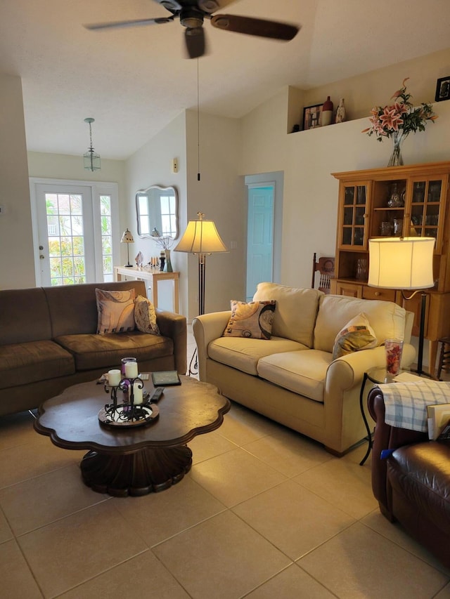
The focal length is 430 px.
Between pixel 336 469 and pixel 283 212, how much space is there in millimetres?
3747

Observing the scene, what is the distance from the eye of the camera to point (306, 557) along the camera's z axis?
1823 millimetres

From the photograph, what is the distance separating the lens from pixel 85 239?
6.96 m

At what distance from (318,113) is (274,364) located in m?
3.53

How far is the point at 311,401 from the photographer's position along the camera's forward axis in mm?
2676

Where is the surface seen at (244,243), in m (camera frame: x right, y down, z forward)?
(0.29, -0.84, 6.38)

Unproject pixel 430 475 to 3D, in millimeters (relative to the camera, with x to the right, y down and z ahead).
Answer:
(805, 691, 1674)

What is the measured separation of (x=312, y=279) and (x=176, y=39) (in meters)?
2.94

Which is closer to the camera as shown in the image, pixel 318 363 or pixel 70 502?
pixel 70 502

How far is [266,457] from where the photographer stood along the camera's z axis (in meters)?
2.61

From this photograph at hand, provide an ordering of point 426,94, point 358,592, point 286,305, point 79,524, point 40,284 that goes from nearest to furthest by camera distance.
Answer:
point 358,592
point 79,524
point 286,305
point 426,94
point 40,284

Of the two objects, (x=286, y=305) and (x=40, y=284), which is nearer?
(x=286, y=305)

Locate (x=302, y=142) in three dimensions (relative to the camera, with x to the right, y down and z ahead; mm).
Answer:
(945, -1917, 5203)

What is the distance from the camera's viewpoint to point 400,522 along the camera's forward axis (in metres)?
1.94

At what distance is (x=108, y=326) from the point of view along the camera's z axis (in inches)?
143

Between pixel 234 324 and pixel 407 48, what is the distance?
3.19 metres

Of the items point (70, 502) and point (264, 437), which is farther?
point (264, 437)

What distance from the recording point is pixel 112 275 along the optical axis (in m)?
7.29

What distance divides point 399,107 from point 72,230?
5.04 m

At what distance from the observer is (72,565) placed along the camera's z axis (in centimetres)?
177

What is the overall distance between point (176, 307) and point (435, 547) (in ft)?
15.4

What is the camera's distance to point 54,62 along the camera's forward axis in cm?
412

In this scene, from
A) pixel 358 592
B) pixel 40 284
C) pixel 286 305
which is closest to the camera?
pixel 358 592
